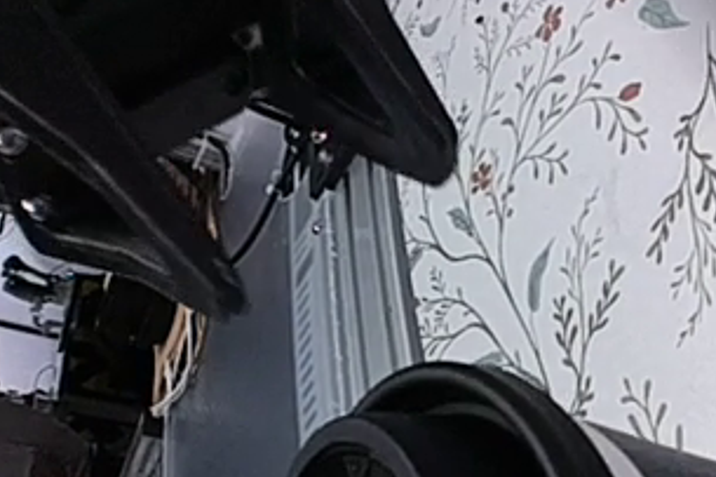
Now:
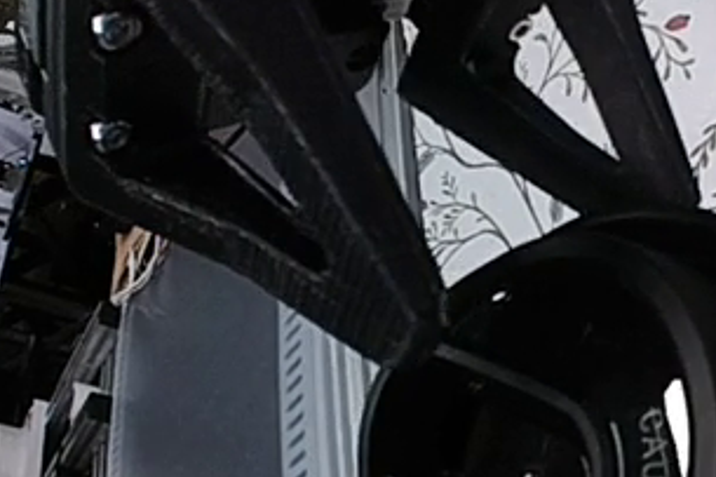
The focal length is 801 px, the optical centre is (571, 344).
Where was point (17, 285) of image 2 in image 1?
[77, 395]
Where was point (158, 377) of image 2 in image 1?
out of view
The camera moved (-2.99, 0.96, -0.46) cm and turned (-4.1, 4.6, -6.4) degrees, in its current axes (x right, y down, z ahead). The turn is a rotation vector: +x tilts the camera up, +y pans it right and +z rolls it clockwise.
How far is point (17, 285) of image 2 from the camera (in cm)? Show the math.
Same point in image 1: (77, 395)
Lens distortion: too large to triangulate
Estimated depth ≈ 307.4 cm
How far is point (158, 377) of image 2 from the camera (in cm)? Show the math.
Same point in image 1: out of view, so can't triangulate
Estimated depth ≈ 61.4 cm
